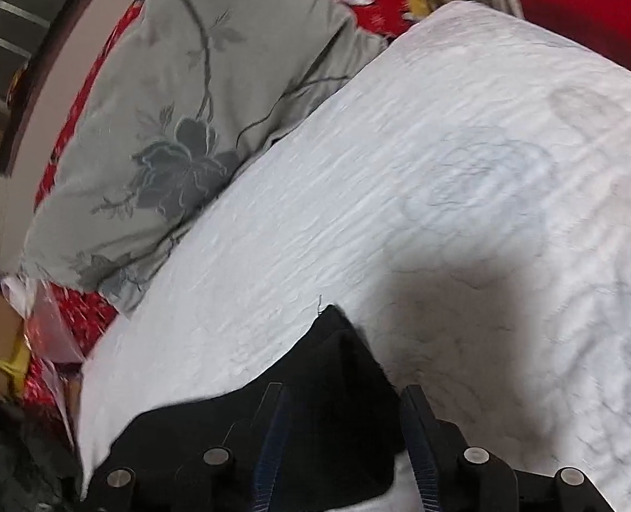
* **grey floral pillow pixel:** <189, 137>
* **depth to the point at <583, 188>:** 13.8 centimeters.
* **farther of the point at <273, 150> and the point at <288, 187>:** The point at <273, 150>.
